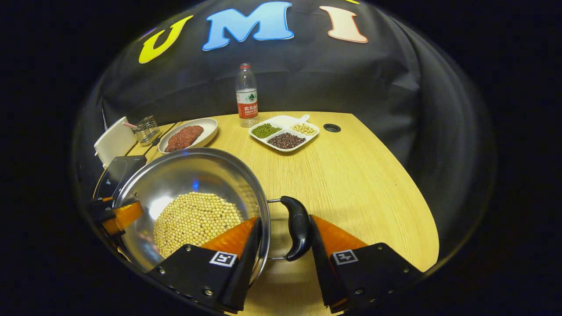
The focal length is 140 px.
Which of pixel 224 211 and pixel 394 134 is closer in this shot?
pixel 224 211

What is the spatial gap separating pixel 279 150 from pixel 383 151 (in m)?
0.281

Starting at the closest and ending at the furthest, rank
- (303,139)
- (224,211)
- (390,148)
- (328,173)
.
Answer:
(224,211), (328,173), (303,139), (390,148)

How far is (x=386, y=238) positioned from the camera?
145mm

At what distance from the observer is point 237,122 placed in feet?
1.452

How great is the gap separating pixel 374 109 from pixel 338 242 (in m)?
0.580

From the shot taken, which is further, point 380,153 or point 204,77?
point 204,77

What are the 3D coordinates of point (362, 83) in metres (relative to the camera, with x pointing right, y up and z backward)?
(0.300, 0.327, -0.382)

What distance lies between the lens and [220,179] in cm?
20.7

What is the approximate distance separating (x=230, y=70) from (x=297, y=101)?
27.4 centimetres

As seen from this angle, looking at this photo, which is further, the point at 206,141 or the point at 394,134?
the point at 394,134

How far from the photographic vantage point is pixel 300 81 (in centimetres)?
40.8

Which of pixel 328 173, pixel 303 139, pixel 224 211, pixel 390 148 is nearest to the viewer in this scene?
pixel 224 211

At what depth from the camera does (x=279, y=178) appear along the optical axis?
0.255 m

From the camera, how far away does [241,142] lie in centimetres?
35.1

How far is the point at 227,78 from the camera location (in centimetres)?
39.3

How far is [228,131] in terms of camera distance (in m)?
0.397

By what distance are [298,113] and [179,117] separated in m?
0.524

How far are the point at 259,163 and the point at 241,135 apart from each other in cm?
14.0

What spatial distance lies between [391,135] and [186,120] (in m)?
0.928

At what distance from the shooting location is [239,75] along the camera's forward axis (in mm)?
306

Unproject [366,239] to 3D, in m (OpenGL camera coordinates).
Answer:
(0.128, -0.134, -0.153)

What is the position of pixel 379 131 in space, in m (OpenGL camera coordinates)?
(0.430, 0.147, -0.501)
